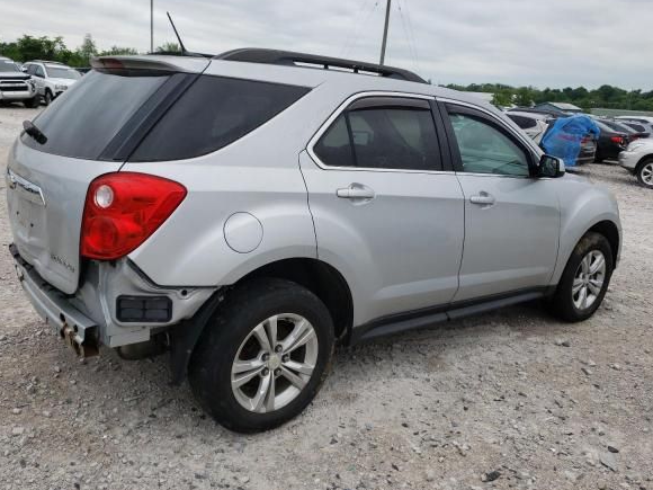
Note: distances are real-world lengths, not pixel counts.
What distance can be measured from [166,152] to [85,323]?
2.63 ft

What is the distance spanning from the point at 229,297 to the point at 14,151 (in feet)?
5.00

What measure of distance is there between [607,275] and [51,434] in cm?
418

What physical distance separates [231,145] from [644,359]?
10.8ft

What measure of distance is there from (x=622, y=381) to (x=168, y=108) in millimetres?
3210

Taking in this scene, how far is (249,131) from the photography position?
2694 millimetres

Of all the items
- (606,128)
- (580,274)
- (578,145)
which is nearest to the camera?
(580,274)

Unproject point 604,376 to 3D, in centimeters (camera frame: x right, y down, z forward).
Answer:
(179, 85, 381)

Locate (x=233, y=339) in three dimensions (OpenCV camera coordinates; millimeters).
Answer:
(-412, 419, 2597)

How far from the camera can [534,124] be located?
15.4m

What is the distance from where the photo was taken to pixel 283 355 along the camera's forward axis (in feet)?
9.31

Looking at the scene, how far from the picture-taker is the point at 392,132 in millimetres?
3273

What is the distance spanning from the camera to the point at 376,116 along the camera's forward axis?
3206mm

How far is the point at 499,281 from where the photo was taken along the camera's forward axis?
387cm

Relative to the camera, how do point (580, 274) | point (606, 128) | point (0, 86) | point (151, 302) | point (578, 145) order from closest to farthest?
point (151, 302), point (580, 274), point (578, 145), point (606, 128), point (0, 86)

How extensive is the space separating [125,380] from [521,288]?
8.80ft

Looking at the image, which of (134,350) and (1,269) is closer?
(134,350)

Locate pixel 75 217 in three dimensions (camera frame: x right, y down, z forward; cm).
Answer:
(-105, -11, 243)

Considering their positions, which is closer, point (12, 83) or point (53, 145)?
point (53, 145)

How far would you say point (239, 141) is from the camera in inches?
104

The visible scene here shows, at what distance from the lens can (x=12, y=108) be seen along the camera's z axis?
2298 cm

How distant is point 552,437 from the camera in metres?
3.08

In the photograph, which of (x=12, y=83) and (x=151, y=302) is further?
(x=12, y=83)
